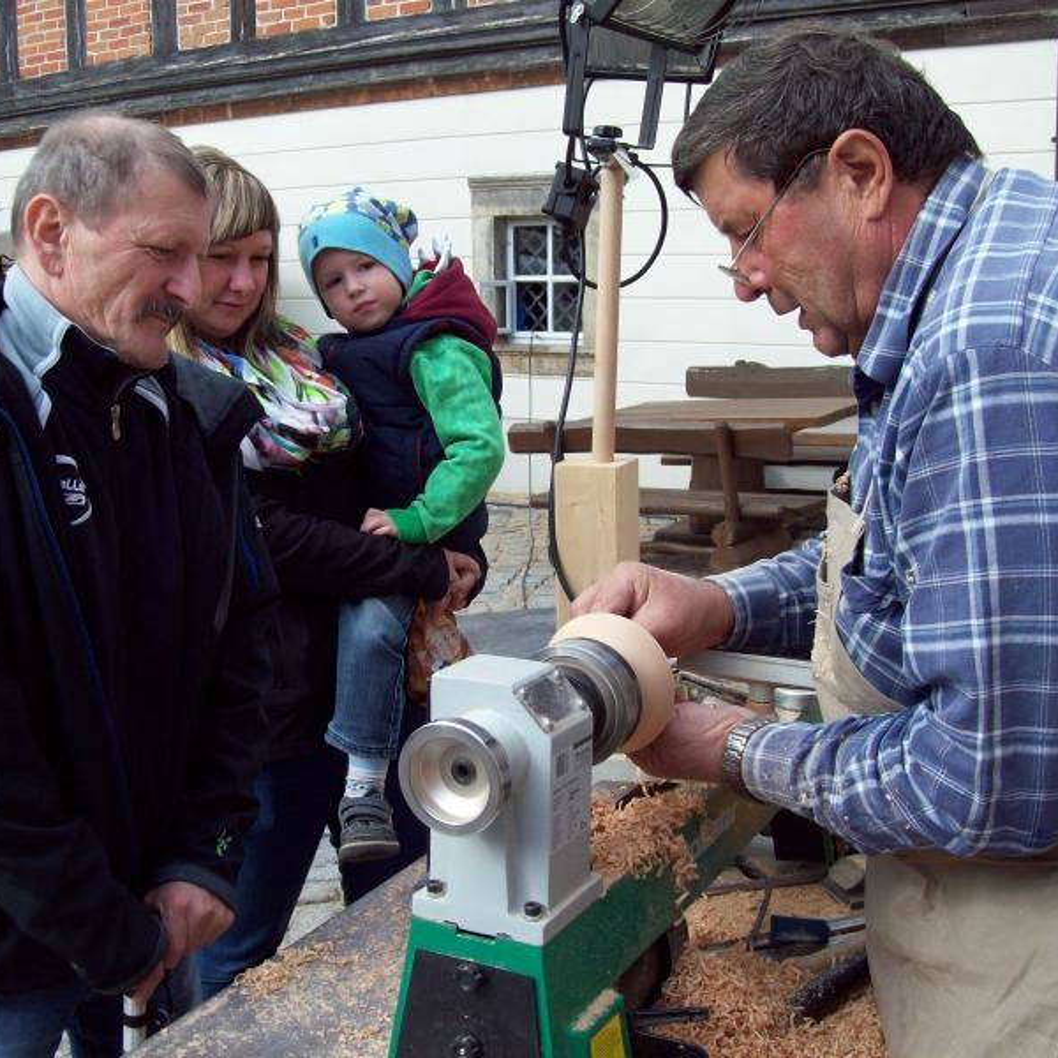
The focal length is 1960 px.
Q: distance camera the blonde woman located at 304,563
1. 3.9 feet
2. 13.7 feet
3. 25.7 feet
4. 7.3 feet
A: 4. 7.3 feet
